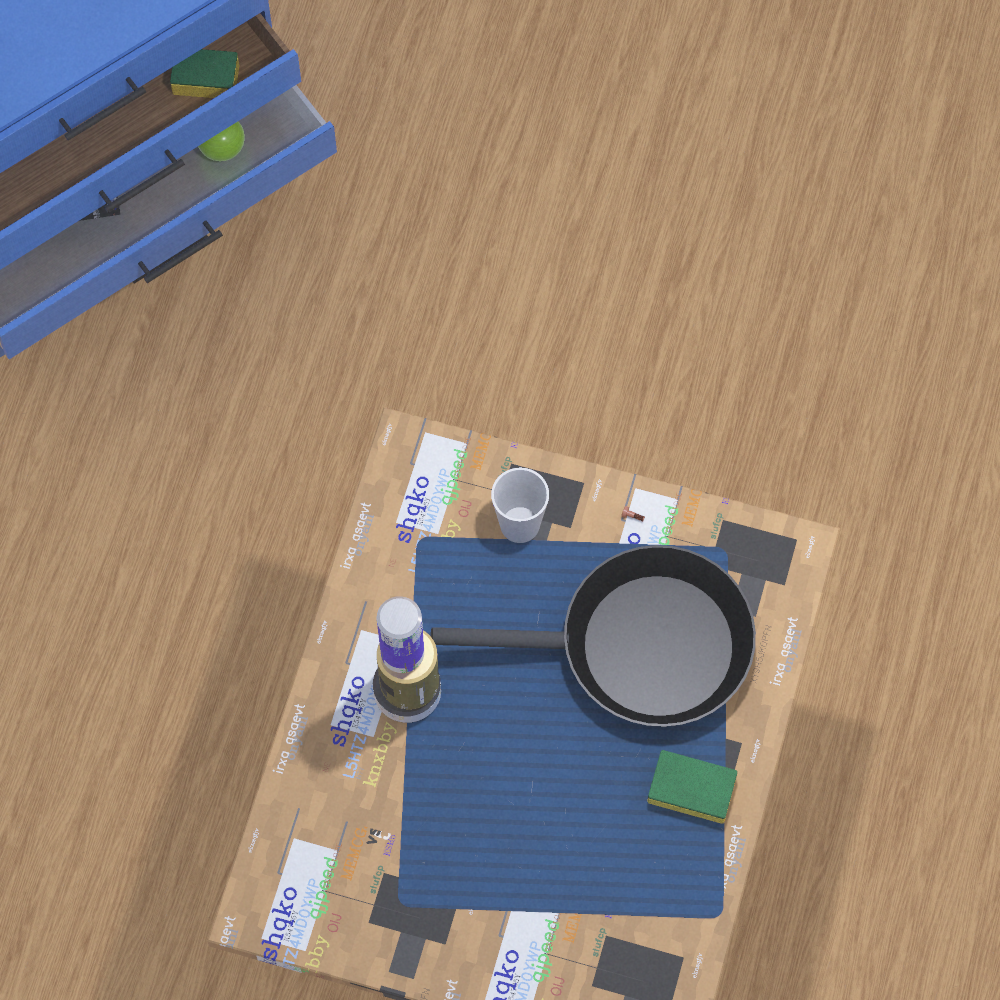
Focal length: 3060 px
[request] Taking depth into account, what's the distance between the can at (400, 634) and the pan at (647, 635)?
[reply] around 0.42 m
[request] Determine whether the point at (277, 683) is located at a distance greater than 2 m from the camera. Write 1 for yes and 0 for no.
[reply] 1
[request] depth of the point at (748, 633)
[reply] around 3.84 m
